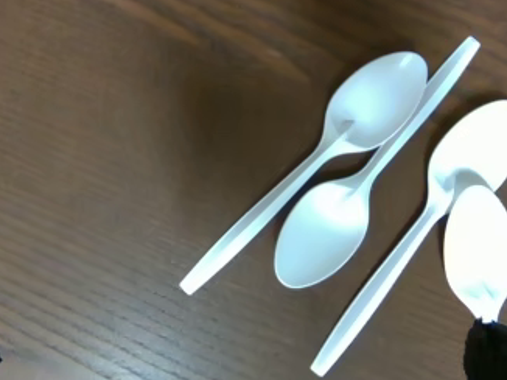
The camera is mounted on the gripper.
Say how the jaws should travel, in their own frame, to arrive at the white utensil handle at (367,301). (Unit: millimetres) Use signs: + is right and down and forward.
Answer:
[74, 100, 130]
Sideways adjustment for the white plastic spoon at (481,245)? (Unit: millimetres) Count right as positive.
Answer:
130
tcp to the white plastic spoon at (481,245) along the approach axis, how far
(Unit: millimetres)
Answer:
140
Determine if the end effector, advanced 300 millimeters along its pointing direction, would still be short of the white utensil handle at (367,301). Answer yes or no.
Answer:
No
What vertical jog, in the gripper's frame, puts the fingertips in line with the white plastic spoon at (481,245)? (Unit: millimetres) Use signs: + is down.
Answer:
73
